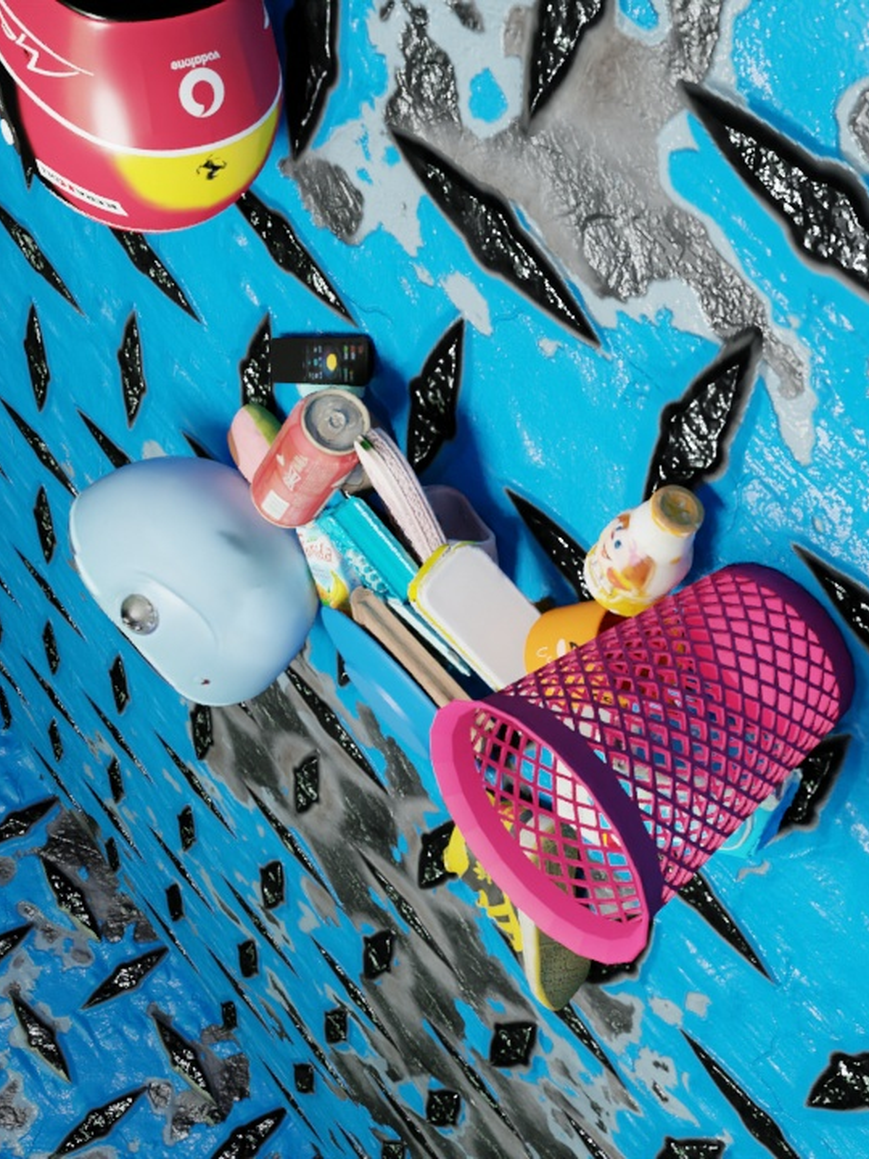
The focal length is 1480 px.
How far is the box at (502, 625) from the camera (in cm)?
112.9
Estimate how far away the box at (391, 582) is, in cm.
125.7
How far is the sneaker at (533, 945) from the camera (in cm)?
140.1
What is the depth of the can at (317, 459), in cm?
121.0
